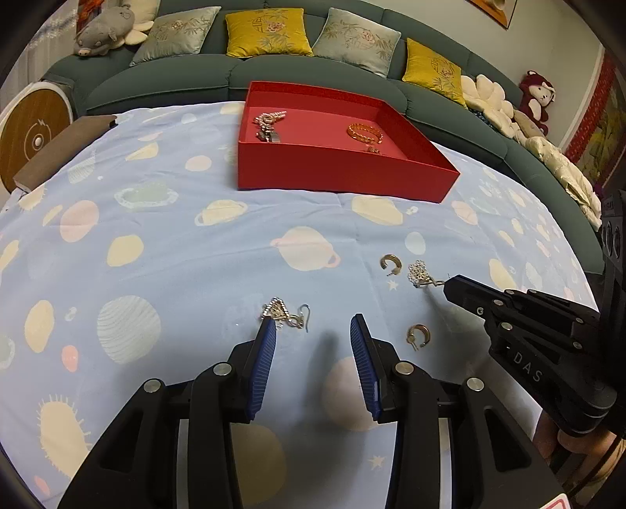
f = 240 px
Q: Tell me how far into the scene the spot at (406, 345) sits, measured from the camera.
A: ~153 millimetres
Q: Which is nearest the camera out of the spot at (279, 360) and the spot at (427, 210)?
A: the spot at (279, 360)
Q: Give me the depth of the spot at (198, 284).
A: ~148 millimetres
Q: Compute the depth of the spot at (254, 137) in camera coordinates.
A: ~271 millimetres
